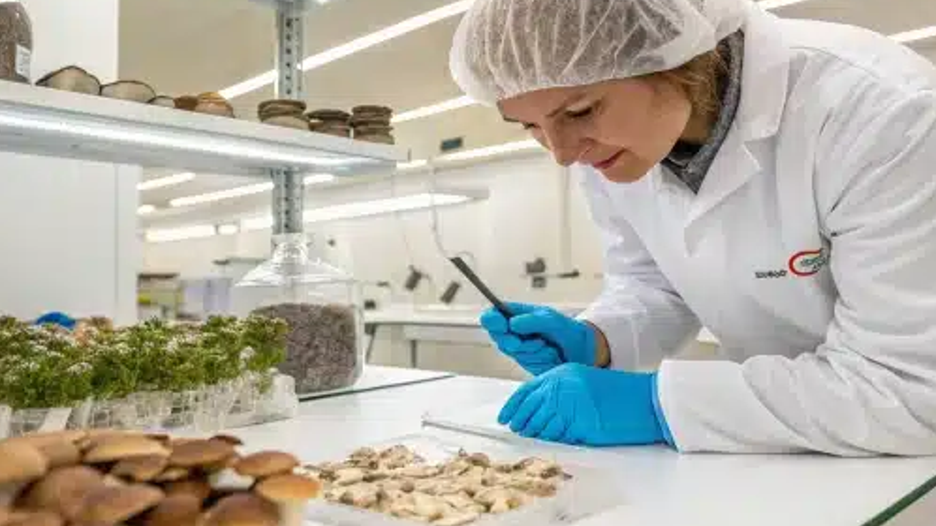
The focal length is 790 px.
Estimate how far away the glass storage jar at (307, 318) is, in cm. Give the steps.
Edges: (260, 262), (354, 384)
Physical size ~ 32.8 cm
Size in the image = sqrt((354 - 260)**2 + (384 - 262)**2) = 154 px
Depth = focal length * physical size / size in the image = 790 * 32.8 / 154 = 168.3 cm
